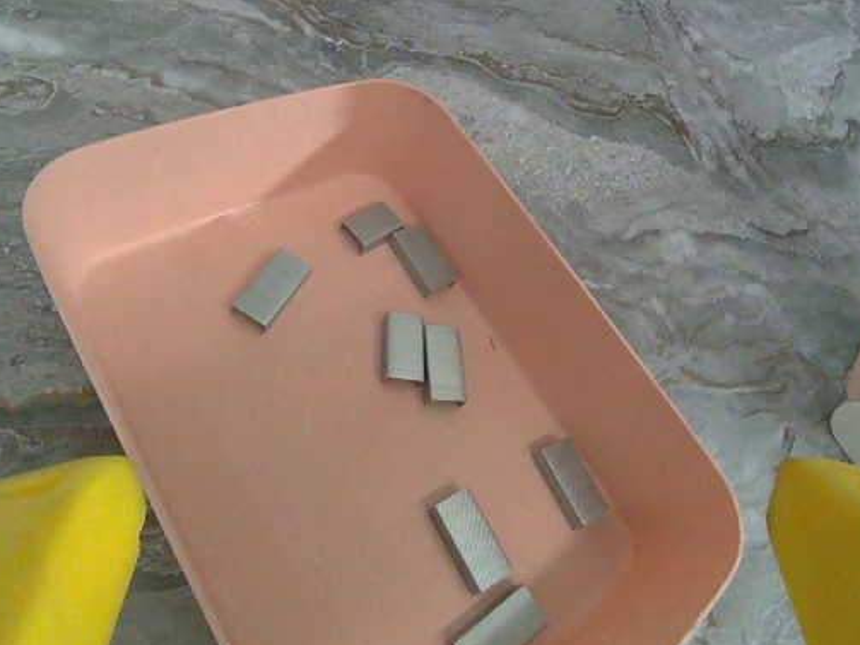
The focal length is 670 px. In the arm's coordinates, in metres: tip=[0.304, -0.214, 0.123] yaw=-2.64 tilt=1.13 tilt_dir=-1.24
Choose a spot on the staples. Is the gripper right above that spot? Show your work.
Staples: pixel (441, 365)
Spot straight below the gripper: (315, 611)
Gap right in the image ≈ 0.031 m
Gap up in the image ≈ 0.072 m
Image right, in the arm's axes = (cos(yaw), sin(yaw)) = (cos(-2.64), sin(-2.64)) = (-0.877, -0.481)
Image up, in the arm's axes = (-sin(yaw), cos(yaw)) = (0.481, -0.877)
Move = gap right * image right + gap up * image up = 0.031 * (-0.877, -0.481) + 0.072 * (0.481, -0.877) = (0.007, -0.078) m
Target = tip + move = (0.304, -0.214) + (0.007, -0.078) = (0.311, -0.292) m
Length of the move = sqrt(0.007^2 + (-0.078)^2) = 0.078 m
Lined up (within 0.02 m)? 0.078 >= 0.02, so no
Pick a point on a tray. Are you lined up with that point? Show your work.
Tray: pixel (286, 431)
Spot straight below the gripper: (315, 611)
Gap right in the image ≈ -0.014 m
Gap up in the image ≈ 0.045 m
Image right, in the arm's axes = (cos(yaw), sin(yaw)) = (cos(-2.64), sin(-2.64)) = (-0.877, -0.481)
Image up, in the arm's axes = (-sin(yaw), cos(yaw)) = (0.481, -0.877)
Move = gap right * image right + gap up * image up = -0.014 * (-0.877, -0.481) + 0.045 * (0.481, -0.877) = (0.034, -0.033) m
Target = tip + move = (0.304, -0.214) + (0.034, -0.033) = (0.338, -0.247) m
Length of the move = sqrt(0.034^2 + (-0.033)^2) = 0.047 m
Lined up (within 0.02 m)? 0.047 >= 0.02, so no
